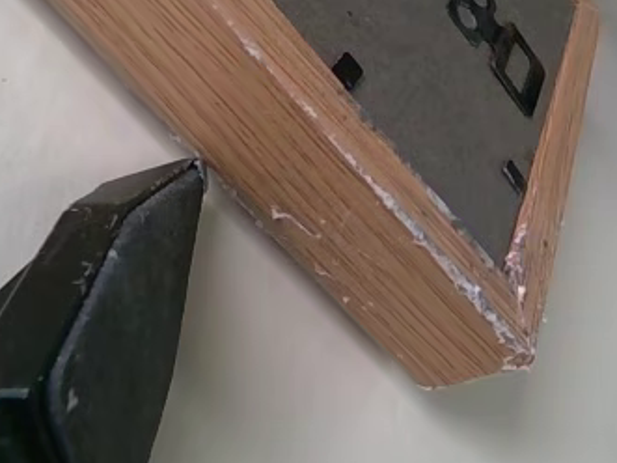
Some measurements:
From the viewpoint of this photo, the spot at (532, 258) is 12 cm away.
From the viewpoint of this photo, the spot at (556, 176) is 14 cm away.
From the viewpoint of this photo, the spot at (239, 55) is 9 cm away.
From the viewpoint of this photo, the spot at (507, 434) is 13 cm away.
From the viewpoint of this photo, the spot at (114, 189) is 9 cm away.
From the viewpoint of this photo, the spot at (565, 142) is 15 cm away.
